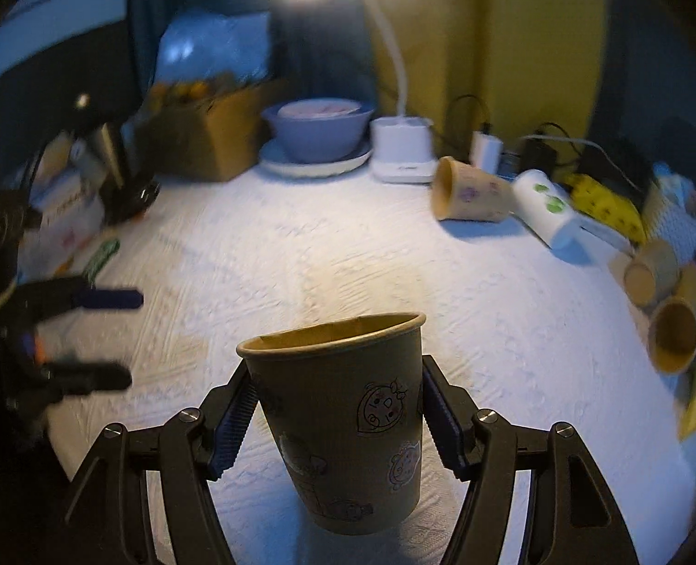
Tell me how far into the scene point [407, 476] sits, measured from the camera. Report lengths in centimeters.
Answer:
8.8
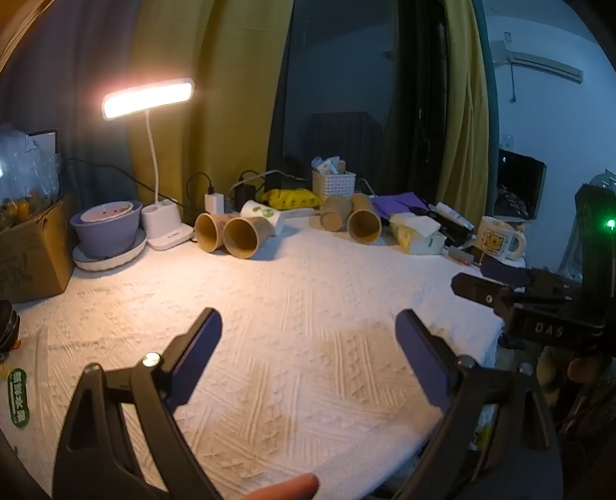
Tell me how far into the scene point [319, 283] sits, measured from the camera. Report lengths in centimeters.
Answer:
35.8
